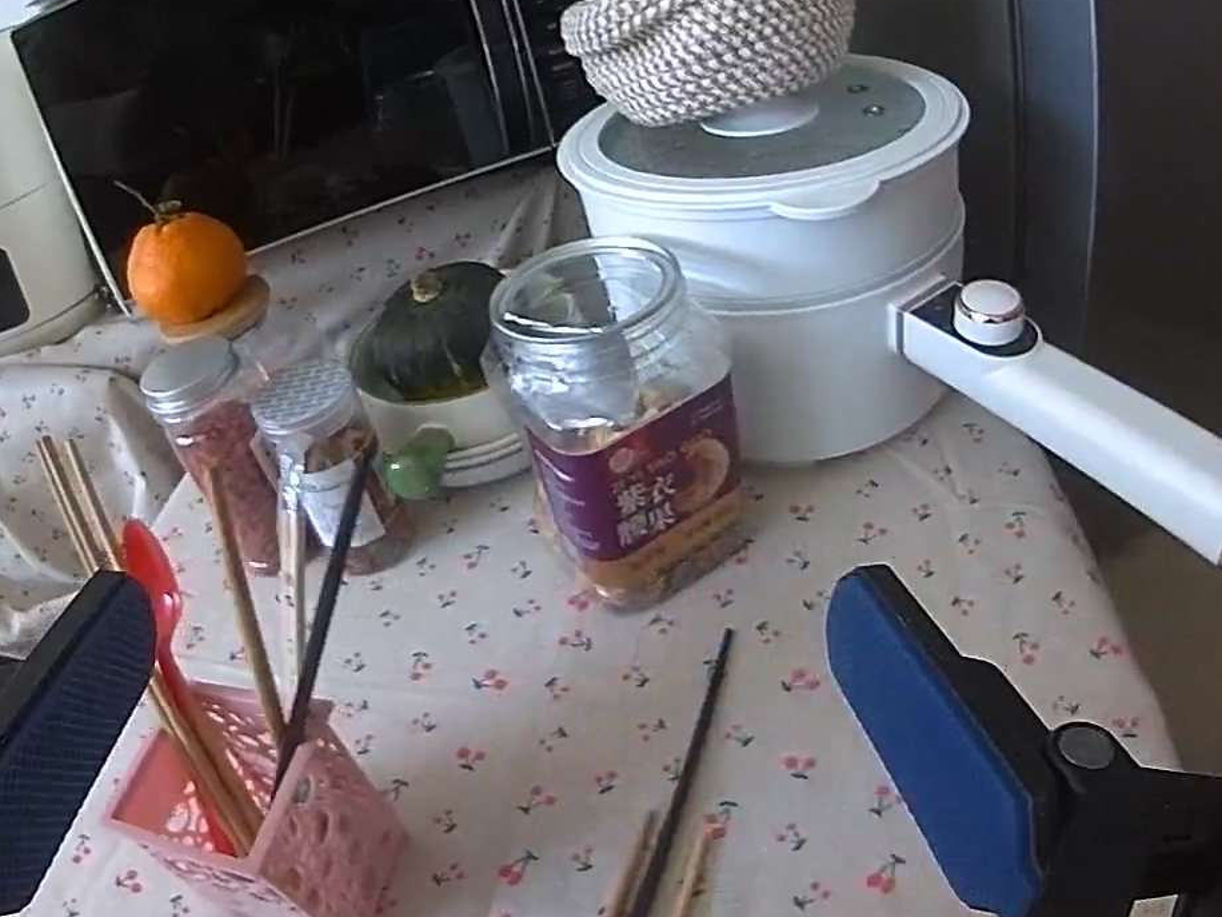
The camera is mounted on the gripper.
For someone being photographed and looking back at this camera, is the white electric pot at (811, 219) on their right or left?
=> left
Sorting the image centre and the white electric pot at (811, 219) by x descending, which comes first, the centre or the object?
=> the object
